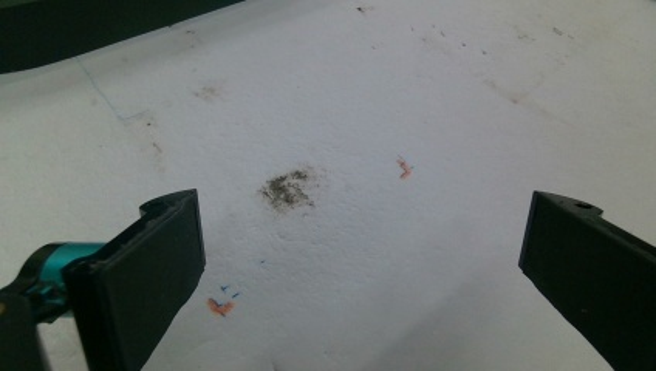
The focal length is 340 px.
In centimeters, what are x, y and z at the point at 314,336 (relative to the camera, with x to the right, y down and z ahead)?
(-0.5, 5.3, 11.7)

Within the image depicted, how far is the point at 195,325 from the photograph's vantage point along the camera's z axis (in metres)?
0.115

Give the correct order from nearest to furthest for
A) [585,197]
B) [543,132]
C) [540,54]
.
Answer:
[585,197] < [543,132] < [540,54]

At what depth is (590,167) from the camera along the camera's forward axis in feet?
0.575

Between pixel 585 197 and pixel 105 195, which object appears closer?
pixel 105 195

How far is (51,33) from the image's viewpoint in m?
0.168

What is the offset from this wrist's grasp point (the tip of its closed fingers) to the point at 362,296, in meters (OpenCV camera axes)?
(0.003, 0.034, 0.014)

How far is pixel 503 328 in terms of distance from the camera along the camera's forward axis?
0.126m

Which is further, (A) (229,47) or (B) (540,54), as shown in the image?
(B) (540,54)

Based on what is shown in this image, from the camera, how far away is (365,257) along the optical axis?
0.136 m

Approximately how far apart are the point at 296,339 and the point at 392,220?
6.2 centimetres

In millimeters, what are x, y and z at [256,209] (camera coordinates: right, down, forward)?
(-31, 10, 142)

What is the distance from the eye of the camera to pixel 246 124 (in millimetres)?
168

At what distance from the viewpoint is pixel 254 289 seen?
0.407 feet

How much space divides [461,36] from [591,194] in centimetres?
13.1

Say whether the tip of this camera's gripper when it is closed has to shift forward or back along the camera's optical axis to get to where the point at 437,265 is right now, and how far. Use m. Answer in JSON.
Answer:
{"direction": "forward", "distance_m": 0.023}

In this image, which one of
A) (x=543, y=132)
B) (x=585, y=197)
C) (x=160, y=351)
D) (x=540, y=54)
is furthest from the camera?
(x=540, y=54)

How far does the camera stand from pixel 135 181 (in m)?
0.144

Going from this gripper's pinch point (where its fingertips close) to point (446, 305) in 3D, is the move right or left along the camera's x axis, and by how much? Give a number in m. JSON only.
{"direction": "right", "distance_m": 0.036}

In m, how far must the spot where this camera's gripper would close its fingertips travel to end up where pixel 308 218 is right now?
0.034

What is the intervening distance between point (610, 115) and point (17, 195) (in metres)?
0.306

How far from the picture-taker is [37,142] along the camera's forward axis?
150mm

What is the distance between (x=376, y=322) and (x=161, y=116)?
13.7 cm

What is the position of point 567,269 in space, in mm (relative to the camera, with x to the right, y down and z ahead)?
(57, 20, 79)

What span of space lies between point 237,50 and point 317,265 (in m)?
0.139

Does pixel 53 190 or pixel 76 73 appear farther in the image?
pixel 76 73

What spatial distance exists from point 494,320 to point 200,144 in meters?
0.146
